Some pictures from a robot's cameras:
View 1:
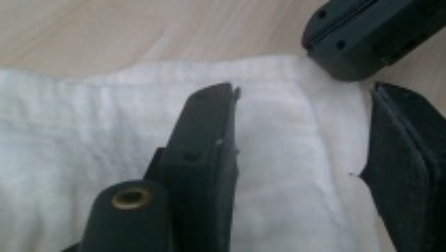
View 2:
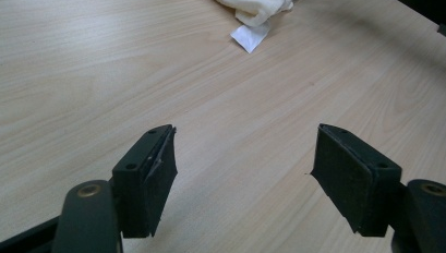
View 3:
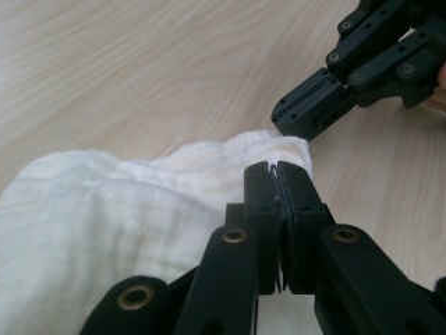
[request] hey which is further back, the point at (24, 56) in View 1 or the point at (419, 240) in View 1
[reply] The point at (24, 56) in View 1.
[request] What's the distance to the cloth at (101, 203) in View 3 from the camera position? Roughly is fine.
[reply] 11 cm.
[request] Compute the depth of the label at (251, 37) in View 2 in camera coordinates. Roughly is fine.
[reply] 26 cm.
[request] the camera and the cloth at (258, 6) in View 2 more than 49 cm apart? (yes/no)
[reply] No.
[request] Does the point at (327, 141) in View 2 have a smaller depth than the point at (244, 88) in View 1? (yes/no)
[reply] Yes.
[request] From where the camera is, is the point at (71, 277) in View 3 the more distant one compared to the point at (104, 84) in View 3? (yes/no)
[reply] No.
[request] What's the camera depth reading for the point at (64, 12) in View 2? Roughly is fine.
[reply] 21 cm.
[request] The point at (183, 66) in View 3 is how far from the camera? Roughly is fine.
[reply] 21 cm.
